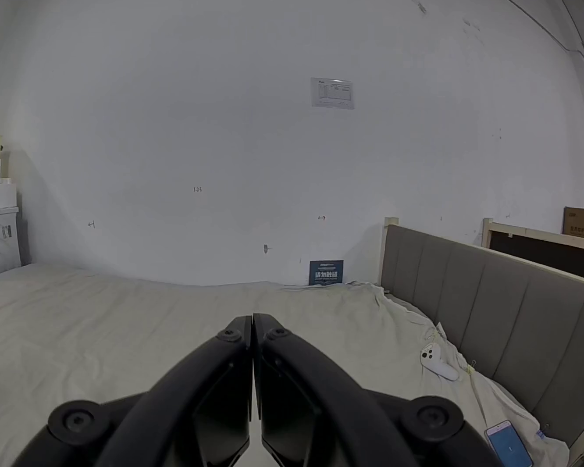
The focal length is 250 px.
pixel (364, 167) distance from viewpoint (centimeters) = 120
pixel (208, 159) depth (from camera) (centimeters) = 109
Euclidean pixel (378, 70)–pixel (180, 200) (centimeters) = 126
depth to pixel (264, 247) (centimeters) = 120
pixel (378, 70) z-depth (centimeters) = 113
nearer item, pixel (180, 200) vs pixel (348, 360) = pixel (348, 360)
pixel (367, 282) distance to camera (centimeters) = 130
